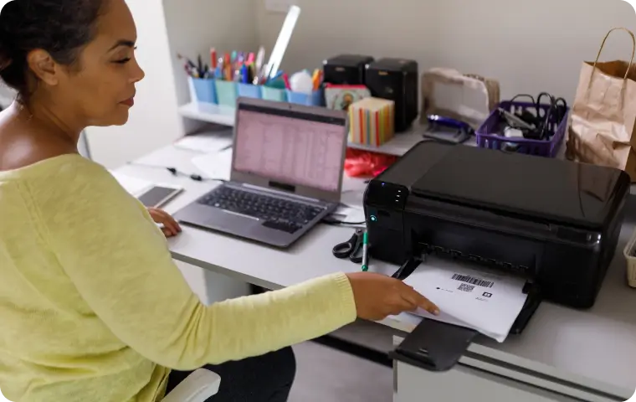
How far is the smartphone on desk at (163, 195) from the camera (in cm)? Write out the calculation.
Edges: (137, 198), (183, 189)
Real span across the line of sight: about 12.1 cm
Span in the image = sqrt((183 - 137)^2 + (198 - 189)^2) = 47 px
Focal length: about 620 px
Distance from the camera = focal length * real span / span in the image = 620 * 12.1 / 47 = 159.6 cm
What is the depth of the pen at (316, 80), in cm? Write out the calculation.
Edges: (318, 68), (313, 90)
Real span across the line of sight: about 6.5 cm
Span in the image = sqrt((318 - 313)^2 + (90 - 68)^2) = 23 px
Distance from the camera = focal length * real span / span in the image = 620 * 6.5 / 23 = 175.2 cm
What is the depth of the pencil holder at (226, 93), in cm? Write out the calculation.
Edges: (226, 80), (226, 105)
Real span across the line of sight: about 7.7 cm
Span in the image = 105 - 80 = 25 px
Distance from the camera = focal length * real span / span in the image = 620 * 7.7 / 25 = 191.0 cm
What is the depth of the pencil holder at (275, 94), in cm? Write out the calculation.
Edges: (260, 91), (286, 95)
Real span across the line of sight: about 7.5 cm
Span in the image = sqrt((286 - 260)^2 + (95 - 91)^2) = 26 px
Distance from the camera = focal length * real span / span in the image = 620 * 7.5 / 26 = 178.8 cm
